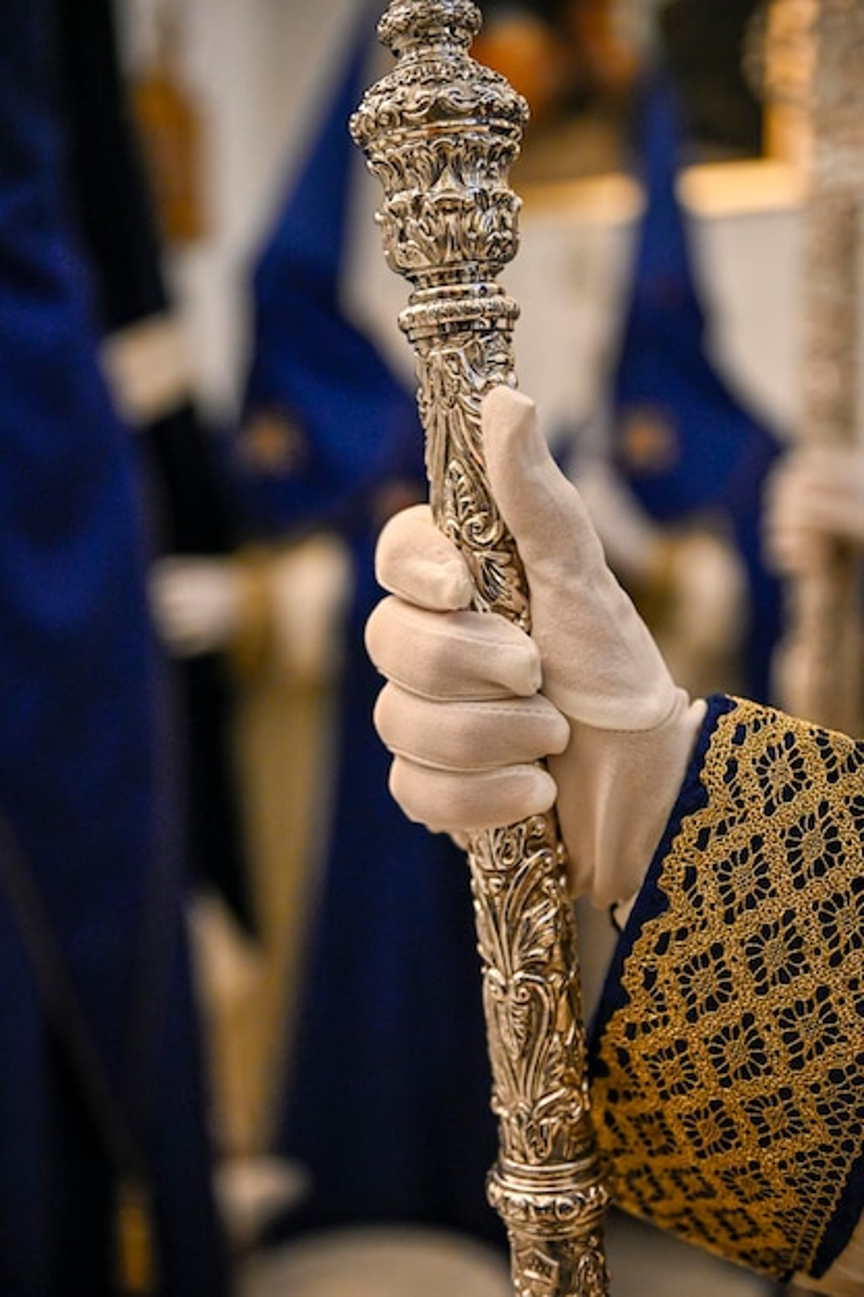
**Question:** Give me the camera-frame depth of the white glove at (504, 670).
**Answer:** Approximately 75.2 cm

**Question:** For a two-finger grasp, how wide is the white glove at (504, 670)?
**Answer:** Approximately 8.3 cm

